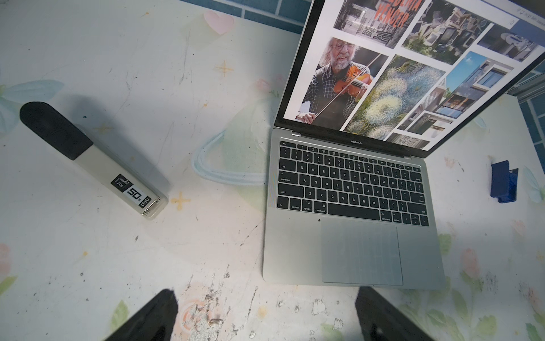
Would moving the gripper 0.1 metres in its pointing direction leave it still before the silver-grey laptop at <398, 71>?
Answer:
Yes.
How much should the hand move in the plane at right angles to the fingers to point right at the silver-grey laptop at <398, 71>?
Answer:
0.165 metres to the right, 0.096 metres up.
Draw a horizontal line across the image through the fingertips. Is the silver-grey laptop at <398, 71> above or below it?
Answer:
Above.
